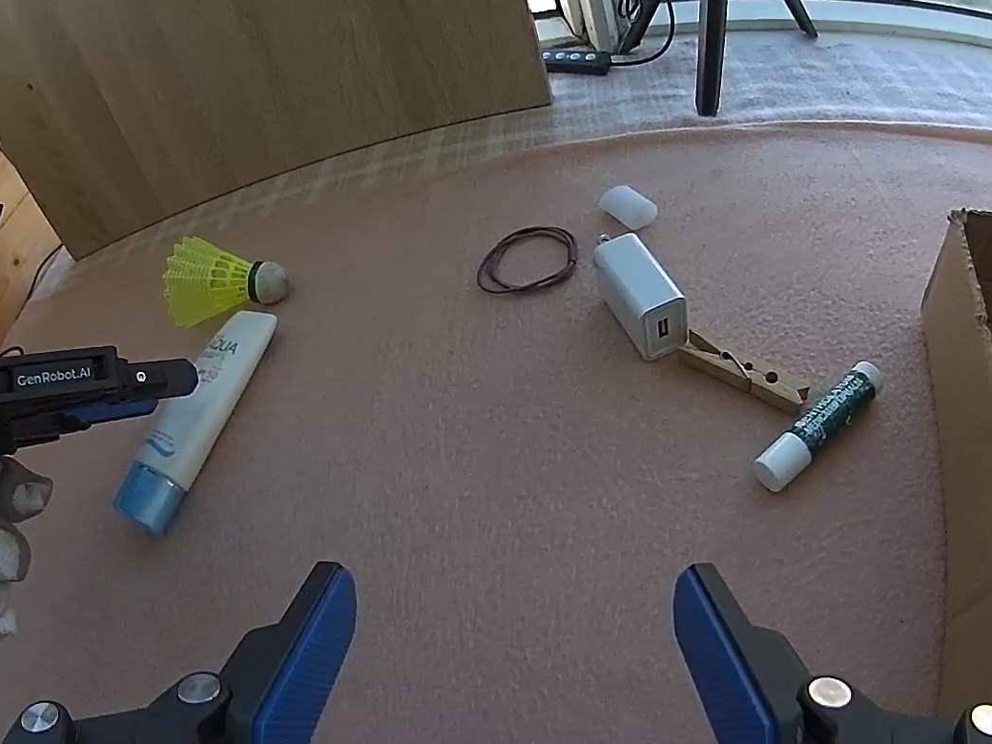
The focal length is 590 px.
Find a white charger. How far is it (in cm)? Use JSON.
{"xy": [639, 289], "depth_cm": 23.9}
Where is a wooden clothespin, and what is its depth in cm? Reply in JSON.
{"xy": [766, 383], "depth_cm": 22.6}
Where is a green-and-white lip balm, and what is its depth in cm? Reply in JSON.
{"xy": [787, 457], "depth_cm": 20.5}
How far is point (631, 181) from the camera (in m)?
0.33
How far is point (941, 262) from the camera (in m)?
0.19
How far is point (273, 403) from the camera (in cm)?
30.8
